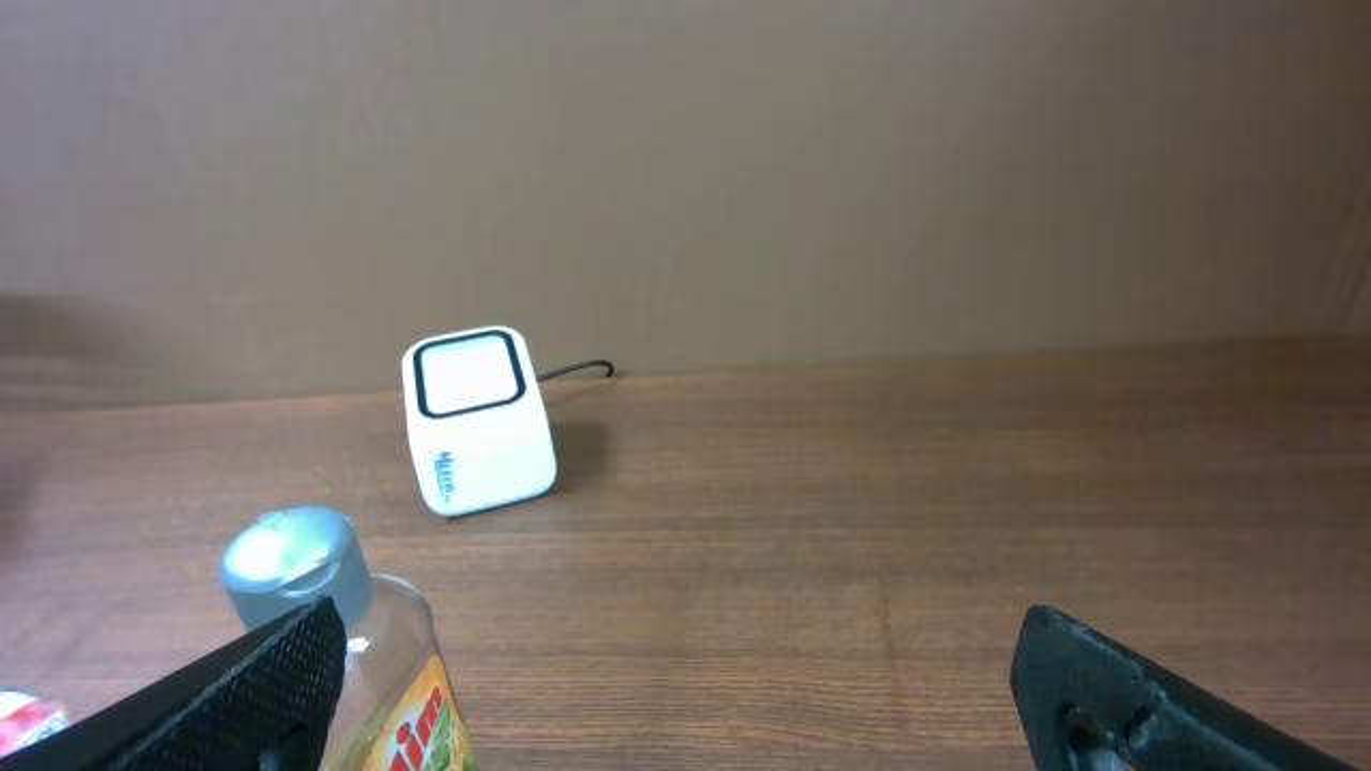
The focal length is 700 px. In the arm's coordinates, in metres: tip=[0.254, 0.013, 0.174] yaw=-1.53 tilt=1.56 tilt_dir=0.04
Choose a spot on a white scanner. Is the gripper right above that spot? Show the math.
White scanner: pixel (483, 452)
Spot straight below the gripper: below the image
Gap right in the image ≈ -0.140 m
Gap up in the image ≈ 0.316 m
Image right, in the arm's axes = (cos(yaw), sin(yaw)) = (cos(-1.53), sin(-1.53)) = (0.041, -0.999)
Image up, in the arm's axes = (-sin(yaw), cos(yaw)) = (0.999, 0.041)
Move = gap right · image right + gap up · image up = -0.140 · (0.041, -0.999) + 0.316 · (0.999, 0.041) = (0.310, 0.153) m
Target = tip + move = (0.254, 0.013) + (0.310, 0.153) = (0.564, 0.166) m
Distance to move = √(0.310² + 0.153²) = 0.346 m
Lined up (within 0.02 m)? 0.346 ≥ 0.02, so no
